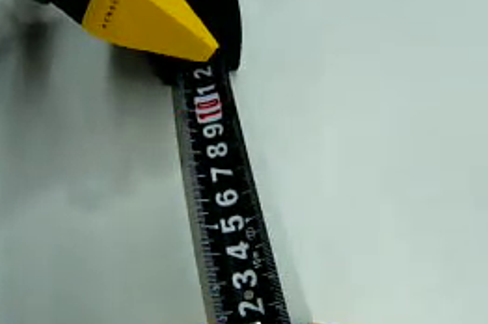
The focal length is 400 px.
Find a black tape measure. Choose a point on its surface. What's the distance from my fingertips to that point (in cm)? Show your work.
Where the fingertips would meet: pixel (277, 312), depth ≈ 12.5 cm
Black tape measure: pixel (237, 265), depth ≈ 11.1 cm
Ahead = object depth − fingertip depth = 11.1 − 12.5 = -1.4 cm
Right of the fingertips ≈ -1.2 cm
Down from the fingertips ≈ -2.2 cm
Total distance = √(ahead² + right² + down²) = √((-1.4)² + (-1.2)² + (-2.2)²) = 2.9 cm
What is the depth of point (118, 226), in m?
0.147
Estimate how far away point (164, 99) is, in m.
0.175
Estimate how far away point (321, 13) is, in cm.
19.6
